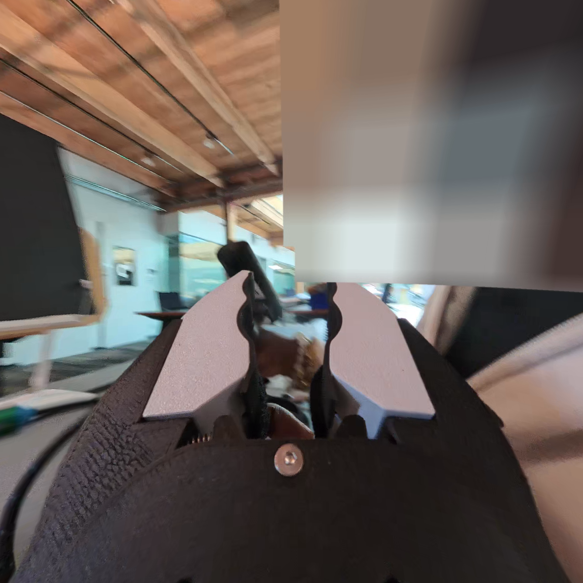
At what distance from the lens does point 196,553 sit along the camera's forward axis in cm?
3.9

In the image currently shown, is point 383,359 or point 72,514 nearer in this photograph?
point 72,514

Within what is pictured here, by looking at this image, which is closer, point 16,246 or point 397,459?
point 397,459

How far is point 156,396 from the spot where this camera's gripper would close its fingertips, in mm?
94

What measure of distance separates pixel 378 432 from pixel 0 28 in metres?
3.932

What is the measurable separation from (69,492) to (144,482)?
1.7 centimetres

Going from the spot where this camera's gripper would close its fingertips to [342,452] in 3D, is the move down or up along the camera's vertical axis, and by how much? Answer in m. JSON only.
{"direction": "down", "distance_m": 0.043}

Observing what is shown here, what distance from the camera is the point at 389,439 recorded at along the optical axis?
61 millimetres

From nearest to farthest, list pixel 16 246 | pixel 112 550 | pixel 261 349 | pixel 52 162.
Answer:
1. pixel 112 550
2. pixel 261 349
3. pixel 16 246
4. pixel 52 162

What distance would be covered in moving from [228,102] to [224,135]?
854 millimetres

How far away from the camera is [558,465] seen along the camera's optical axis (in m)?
0.112

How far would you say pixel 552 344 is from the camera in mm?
131

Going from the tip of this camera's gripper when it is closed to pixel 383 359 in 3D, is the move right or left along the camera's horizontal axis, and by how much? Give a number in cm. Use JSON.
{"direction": "right", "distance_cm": 2.9}

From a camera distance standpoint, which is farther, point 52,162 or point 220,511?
point 52,162

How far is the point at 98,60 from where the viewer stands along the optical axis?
260.0 cm

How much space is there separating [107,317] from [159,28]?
4436 millimetres

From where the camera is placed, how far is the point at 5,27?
2.101 meters

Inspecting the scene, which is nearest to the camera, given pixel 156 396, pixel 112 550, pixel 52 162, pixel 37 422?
pixel 112 550

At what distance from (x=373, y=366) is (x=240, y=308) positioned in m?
0.054

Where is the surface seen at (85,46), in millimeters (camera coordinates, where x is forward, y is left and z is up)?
(2459, 2075, 2465)

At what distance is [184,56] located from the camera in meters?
2.397

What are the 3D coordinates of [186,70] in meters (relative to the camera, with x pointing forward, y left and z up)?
(2.471, 1.057, 2.235)

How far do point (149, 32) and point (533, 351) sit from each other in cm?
327.0

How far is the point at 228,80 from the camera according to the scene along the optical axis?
2891 millimetres

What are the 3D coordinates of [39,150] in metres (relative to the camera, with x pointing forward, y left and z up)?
(0.541, 0.558, 0.312)

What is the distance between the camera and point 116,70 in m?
2.723

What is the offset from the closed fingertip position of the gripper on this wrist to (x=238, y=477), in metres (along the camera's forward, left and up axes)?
(-0.097, 0.009, -0.045)
